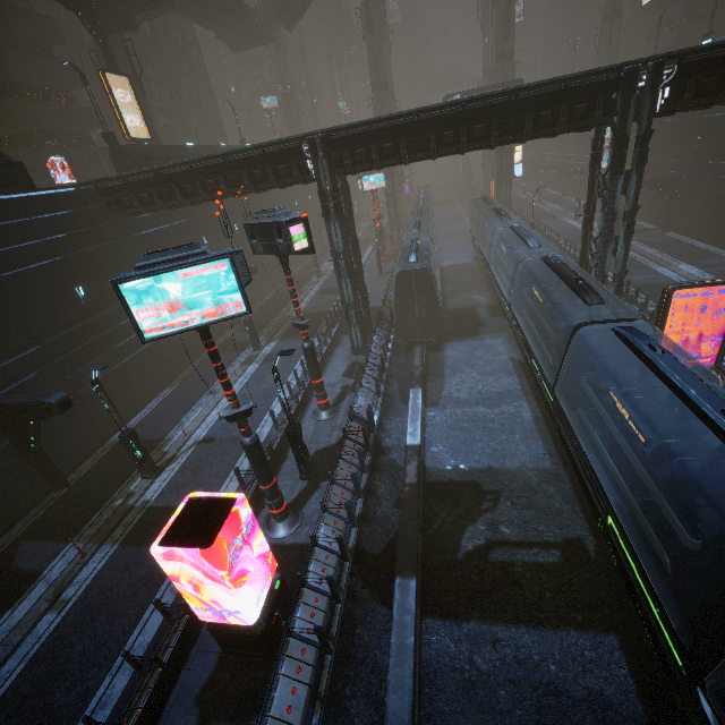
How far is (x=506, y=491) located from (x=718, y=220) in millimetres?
31042

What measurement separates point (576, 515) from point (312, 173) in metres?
18.7

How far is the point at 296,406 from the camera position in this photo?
58.9ft

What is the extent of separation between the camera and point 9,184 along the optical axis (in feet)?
53.5

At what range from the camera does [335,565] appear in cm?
1088

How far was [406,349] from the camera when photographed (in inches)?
965

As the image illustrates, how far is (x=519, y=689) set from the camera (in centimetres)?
883

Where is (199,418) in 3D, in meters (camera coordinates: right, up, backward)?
(-8.87, -3.06, -19.78)

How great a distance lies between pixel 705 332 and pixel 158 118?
49550 mm

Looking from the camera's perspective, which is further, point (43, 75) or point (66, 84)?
point (66, 84)

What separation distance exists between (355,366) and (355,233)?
314 inches

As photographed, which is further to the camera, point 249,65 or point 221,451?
point 249,65

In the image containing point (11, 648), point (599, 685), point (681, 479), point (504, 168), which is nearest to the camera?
point (681, 479)

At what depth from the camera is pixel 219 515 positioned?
317 inches

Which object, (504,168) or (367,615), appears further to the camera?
(504,168)

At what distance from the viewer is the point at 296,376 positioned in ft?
66.6

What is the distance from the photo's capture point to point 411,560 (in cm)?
1132

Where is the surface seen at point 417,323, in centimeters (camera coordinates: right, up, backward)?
(346, 246, -2280)

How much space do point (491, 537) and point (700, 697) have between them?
6.32m

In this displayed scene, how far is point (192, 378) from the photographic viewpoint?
24234 mm

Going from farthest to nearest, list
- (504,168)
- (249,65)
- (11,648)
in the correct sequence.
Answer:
(249,65)
(504,168)
(11,648)

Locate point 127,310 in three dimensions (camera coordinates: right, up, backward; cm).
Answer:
(-522, 115, -805)

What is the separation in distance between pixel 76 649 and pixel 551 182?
271 ft
